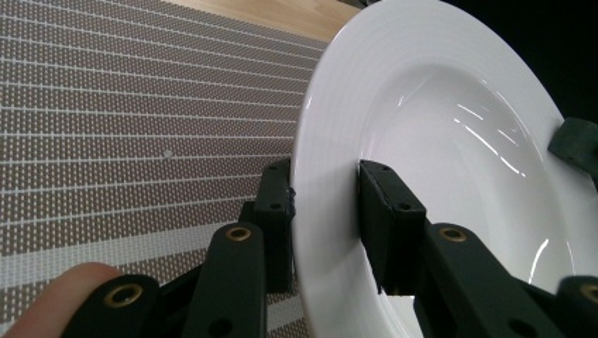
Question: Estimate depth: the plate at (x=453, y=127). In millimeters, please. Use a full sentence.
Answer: The distance from the camera to the plate at (x=453, y=127) is 171 millimeters.

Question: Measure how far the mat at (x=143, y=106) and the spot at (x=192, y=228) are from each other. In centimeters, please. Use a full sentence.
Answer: The actual distance between the mat at (x=143, y=106) and the spot at (x=192, y=228) is close to 7.1 centimeters.

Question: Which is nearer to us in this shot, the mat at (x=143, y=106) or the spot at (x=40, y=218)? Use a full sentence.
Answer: Of the spot at (x=40, y=218) and the mat at (x=143, y=106), the one nearer the lens is the spot at (x=40, y=218).

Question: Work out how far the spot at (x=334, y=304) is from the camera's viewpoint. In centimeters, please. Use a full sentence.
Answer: The distance between the lens and the spot at (x=334, y=304) is 8.4 centimeters.

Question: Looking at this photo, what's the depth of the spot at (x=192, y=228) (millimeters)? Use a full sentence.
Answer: The camera is separated from the spot at (x=192, y=228) by 149 millimeters.

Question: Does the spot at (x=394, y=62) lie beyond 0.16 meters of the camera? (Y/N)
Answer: N.

